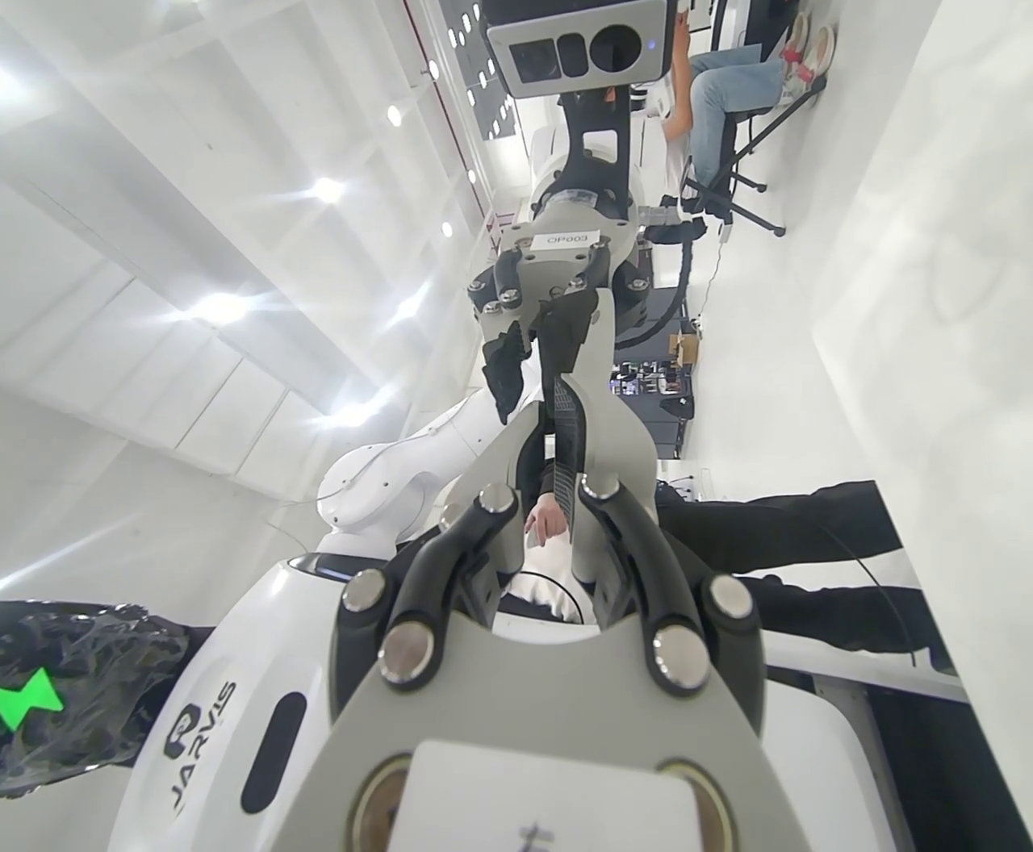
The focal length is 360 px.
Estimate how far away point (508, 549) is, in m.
0.086
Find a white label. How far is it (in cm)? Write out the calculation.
Position in the image: (468, 797)
Endpoints: (403, 796), (693, 796)
Apparent size = 693 − 403 = 290 px
True size ≈ 3.7 cm
Distance from the camera = focal length × true size / apparent size = 360 × 3.7 / 290 = 4.6 cm
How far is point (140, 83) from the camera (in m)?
2.233
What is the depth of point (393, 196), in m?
3.971
